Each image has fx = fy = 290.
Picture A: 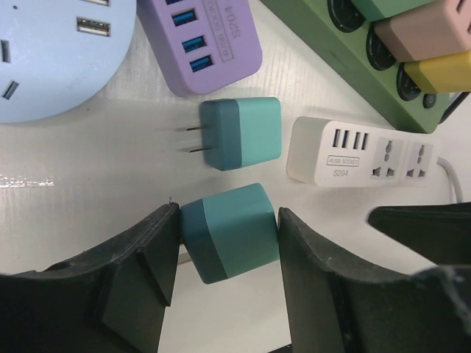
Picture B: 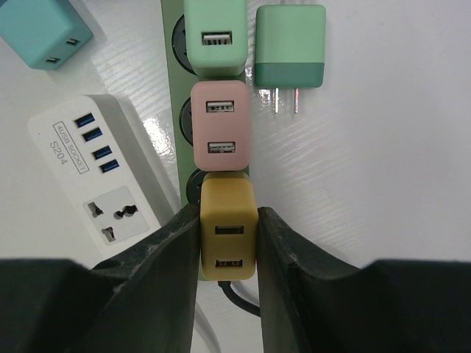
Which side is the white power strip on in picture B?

left

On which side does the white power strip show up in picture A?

right

